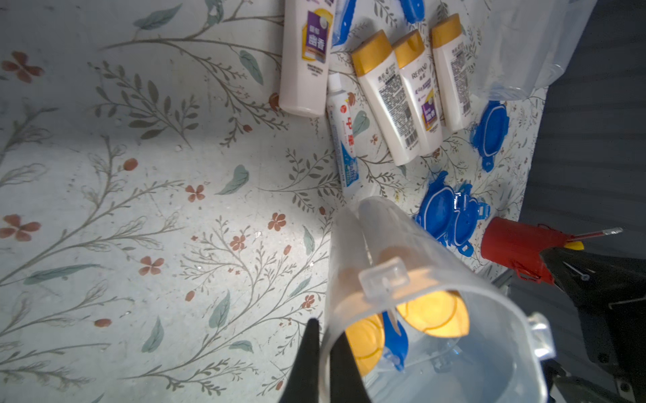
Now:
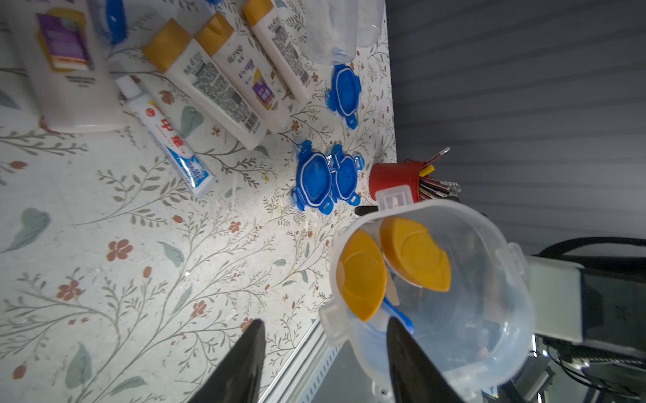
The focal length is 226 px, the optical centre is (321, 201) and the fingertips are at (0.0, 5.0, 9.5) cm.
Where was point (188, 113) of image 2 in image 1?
[360, 117]
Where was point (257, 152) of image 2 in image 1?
[398, 169]
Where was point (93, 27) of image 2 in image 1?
[332, 28]
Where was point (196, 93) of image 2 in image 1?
[378, 100]
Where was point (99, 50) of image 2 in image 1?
[330, 47]
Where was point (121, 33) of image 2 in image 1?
[345, 36]
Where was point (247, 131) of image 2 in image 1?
[405, 146]
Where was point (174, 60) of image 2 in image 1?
[374, 66]
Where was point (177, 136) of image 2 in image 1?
[352, 135]
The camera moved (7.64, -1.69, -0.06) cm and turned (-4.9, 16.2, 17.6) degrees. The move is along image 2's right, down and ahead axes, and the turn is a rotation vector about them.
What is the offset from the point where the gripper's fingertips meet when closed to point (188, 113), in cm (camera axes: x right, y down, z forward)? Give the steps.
Match in image 1: (360, 117)
Lens distortion: small
Corrected for the turn = (360, 117) rotated by (4.9, -16.2, -17.6) degrees = (265, 95)
Shift in x = 265 - 188 = 77 px
Pixels from centre = 265 - 321 = -56 px
Depth = (focal length * move right - pixels from centre * move ahead) / shift = (226 * 7.64 - (-56) * (-0.06)) / 77 = (1726.64 - 3.36) / 77 = 1723.28 / 77 = 22.4 cm
Right of the camera ≈ -13.2 cm
Down from the camera ≈ -8.2 cm
Offset = (right, down, depth) - fingertips = (-13.2, -8.2, 22.4) - (0.0, 5.0, 9.5) = (-13.2, -13.2, 12.9) cm
Would the fingertips close on that exact spot? no
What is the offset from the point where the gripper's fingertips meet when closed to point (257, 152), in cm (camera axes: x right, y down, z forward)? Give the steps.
Match in image 1: (398, 169)
Lens distortion: small
Corrected for the turn = (398, 169) rotated by (4.9, -16.2, -17.6) degrees = (317, 139)
Shift in x = 317 - 257 = 60 px
Pixels from centre = 317 - 321 = -4 px
Depth = (focal length * move right - pixels from centre * move ahead) / shift = (226 * 7.64 - (-4) * (-0.06)) / 60 = (1726.64 - 0.24) / 60 = 1726.4 / 60 = 28.8 cm
Right of the camera ≈ -8.1 cm
Down from the camera ≈ -5.8 cm
Offset = (right, down, depth) - fingertips = (-8.1, -5.8, 28.8) - (0.0, 5.0, 9.5) = (-8.1, -10.8, 19.3) cm
Would the fingertips close on that exact spot? no
